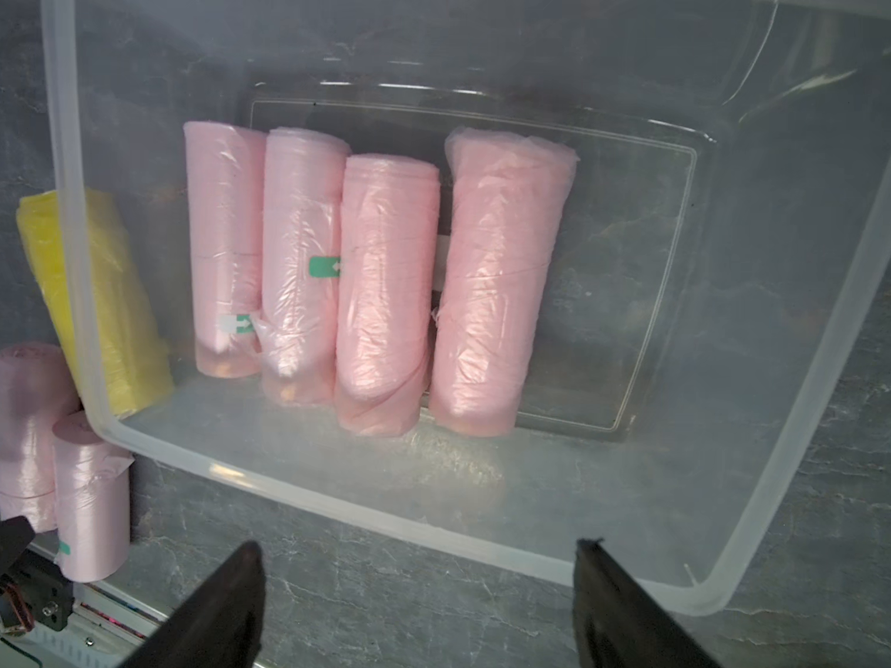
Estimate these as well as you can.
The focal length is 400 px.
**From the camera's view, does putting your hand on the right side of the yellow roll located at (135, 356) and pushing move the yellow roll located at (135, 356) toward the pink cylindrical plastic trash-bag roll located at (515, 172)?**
no

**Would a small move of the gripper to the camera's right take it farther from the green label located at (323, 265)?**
yes

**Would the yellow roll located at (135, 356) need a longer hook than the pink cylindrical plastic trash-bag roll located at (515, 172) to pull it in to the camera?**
yes

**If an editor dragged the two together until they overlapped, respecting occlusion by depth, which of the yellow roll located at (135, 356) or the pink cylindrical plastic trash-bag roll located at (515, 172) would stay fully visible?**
the pink cylindrical plastic trash-bag roll

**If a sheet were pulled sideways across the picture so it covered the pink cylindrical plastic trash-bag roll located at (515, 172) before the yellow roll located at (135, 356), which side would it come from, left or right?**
right

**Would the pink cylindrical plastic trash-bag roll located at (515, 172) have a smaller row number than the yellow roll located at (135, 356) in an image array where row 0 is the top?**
yes

